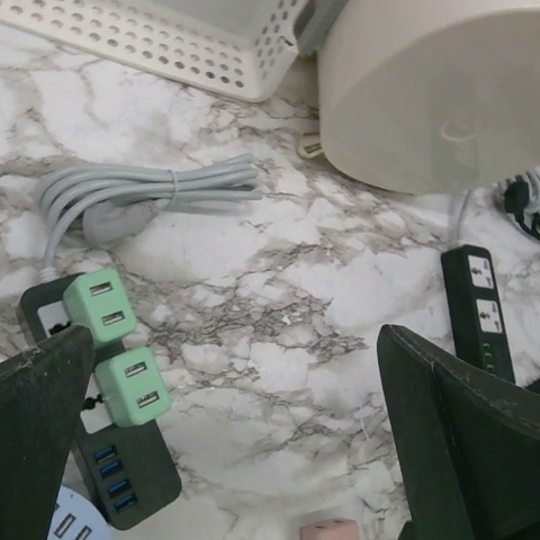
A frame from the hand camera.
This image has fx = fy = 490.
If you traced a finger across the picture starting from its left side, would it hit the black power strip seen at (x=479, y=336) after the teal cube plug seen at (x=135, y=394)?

yes

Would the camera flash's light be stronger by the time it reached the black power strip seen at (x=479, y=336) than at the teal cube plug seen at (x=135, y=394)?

no

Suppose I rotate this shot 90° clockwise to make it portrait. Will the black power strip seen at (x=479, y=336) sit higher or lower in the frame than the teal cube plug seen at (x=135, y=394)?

lower

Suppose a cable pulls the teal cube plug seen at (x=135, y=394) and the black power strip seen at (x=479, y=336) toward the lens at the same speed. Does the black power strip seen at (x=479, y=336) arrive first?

no

